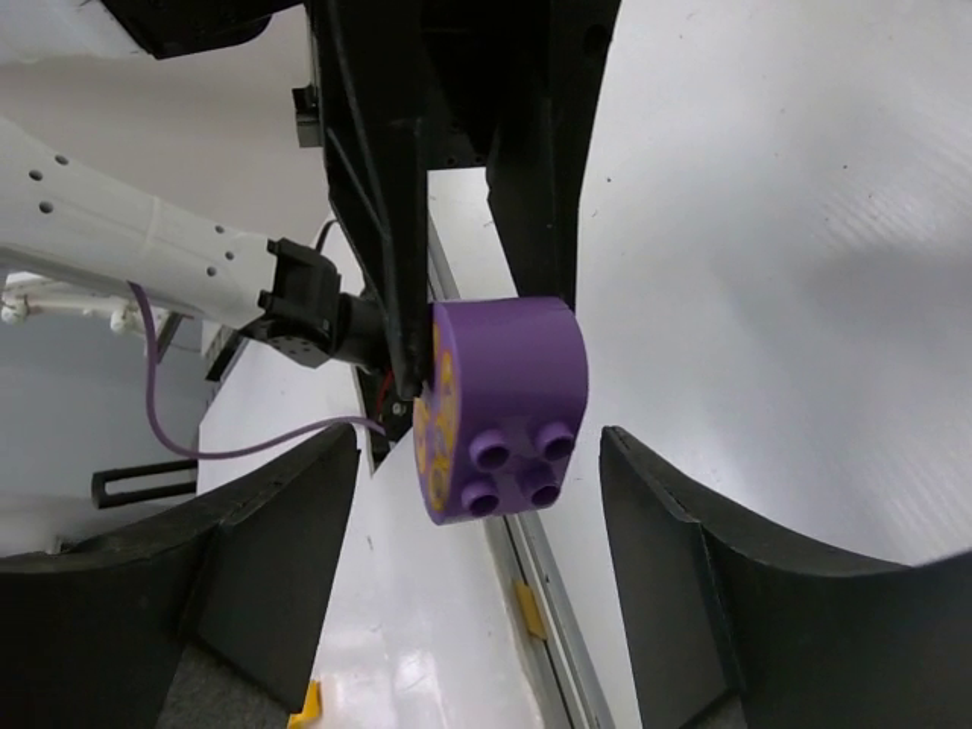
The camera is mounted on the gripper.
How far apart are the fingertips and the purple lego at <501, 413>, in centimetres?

About 1.9 centimetres

